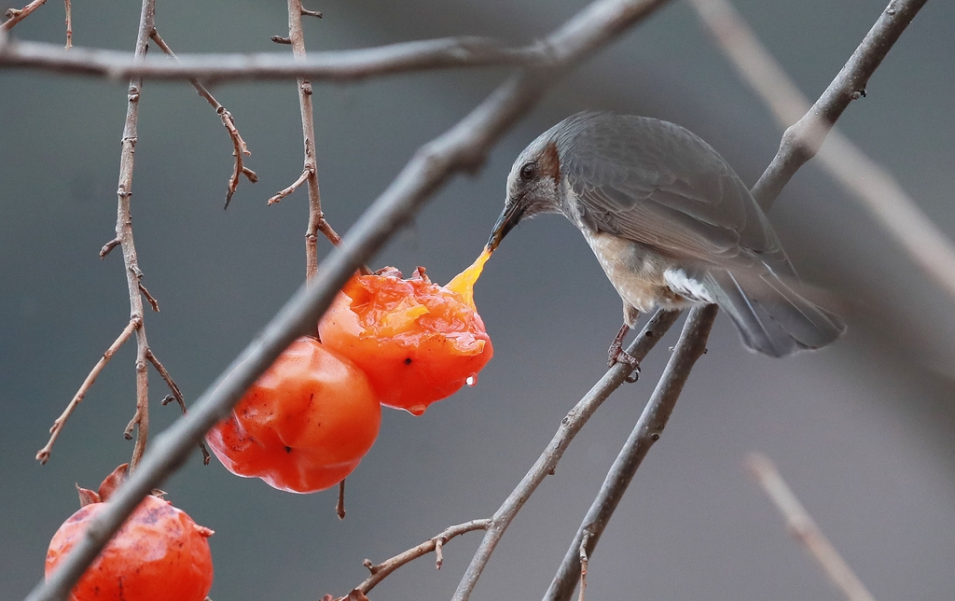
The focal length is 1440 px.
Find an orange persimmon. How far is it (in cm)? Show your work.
Position in the image: (301, 422)
Opposite edges: (225, 466), (367, 384)
Size in the image = sqrt((367 - 225)^2 + (466 - 384)^2) = 164 px
Physical size: about 5.5 cm
Depth = focal length * physical size / size in the image = 1440 * 5.5 / 164 = 48.3 cm
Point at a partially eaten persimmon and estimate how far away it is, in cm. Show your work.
Position in the image: (409, 334)
Opposite edges: (324, 317), (491, 350)
Size in the image = sqrt((491 - 324)^2 + (350 - 317)^2) = 170 px
Physical size: about 5.9 cm
Depth = focal length * physical size / size in the image = 1440 * 5.9 / 170 = 50.0 cm
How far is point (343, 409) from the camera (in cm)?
47.4
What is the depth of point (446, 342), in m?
0.498
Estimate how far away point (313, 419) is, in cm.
47.1
